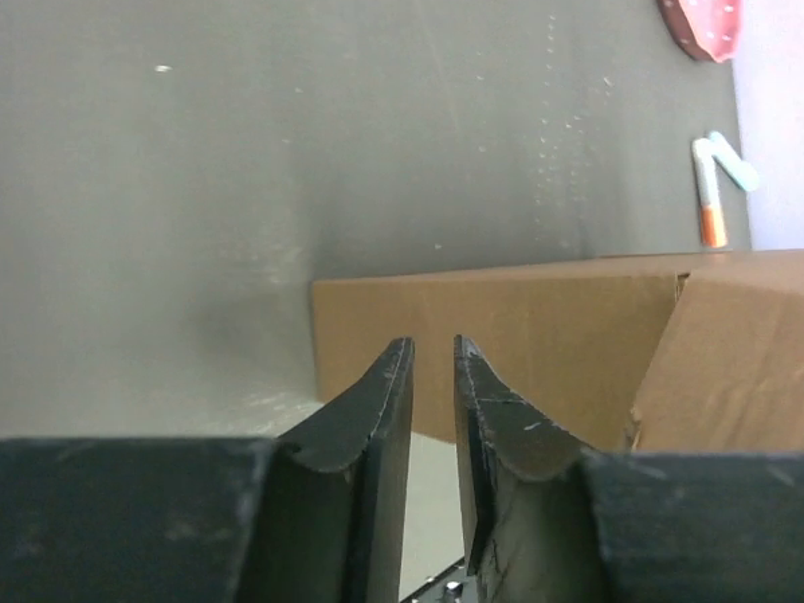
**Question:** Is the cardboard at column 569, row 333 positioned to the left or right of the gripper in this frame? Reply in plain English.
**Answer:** The cardboard at column 569, row 333? right.

